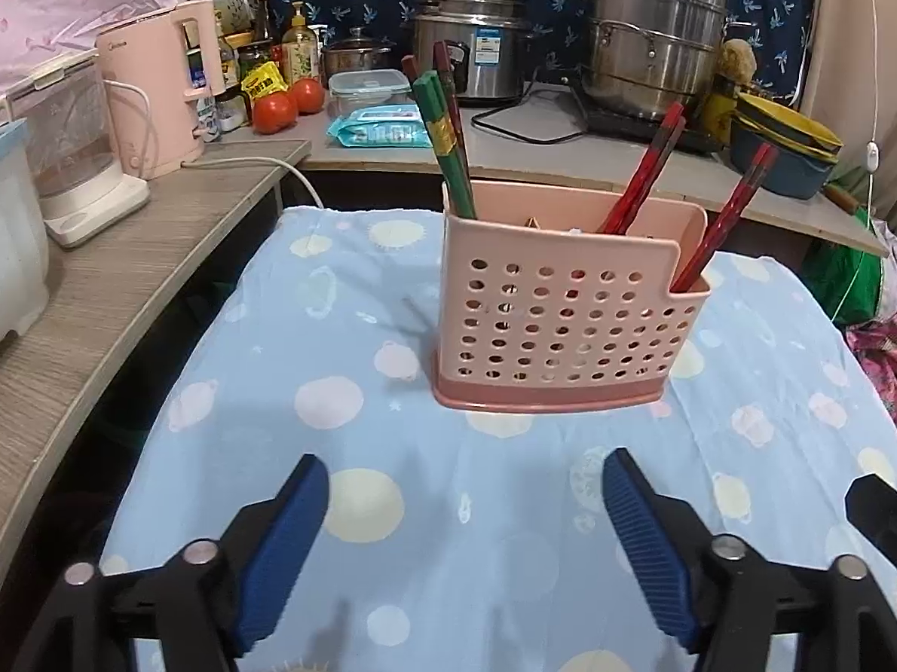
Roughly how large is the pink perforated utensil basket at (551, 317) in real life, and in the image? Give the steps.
True size ≈ 16.0 cm
Opposite edges: (565, 412), (581, 189)
Size in pixels = sqrt((581 - 565)^2 + (412 - 189)^2) = 224 px
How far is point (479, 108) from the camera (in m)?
0.85
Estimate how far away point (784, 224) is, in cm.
61.9
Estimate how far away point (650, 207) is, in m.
0.30
